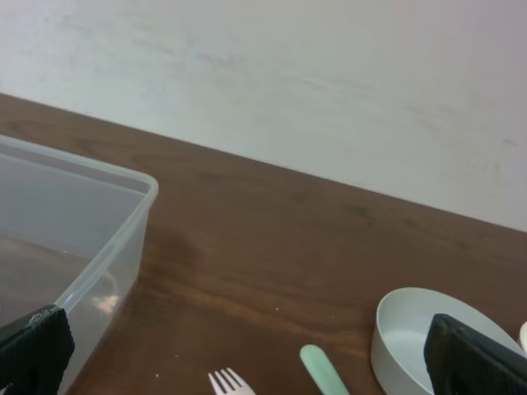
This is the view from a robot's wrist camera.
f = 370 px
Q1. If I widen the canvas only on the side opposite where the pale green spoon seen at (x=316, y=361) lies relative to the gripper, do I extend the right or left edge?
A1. left

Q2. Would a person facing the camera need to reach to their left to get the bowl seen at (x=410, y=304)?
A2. yes

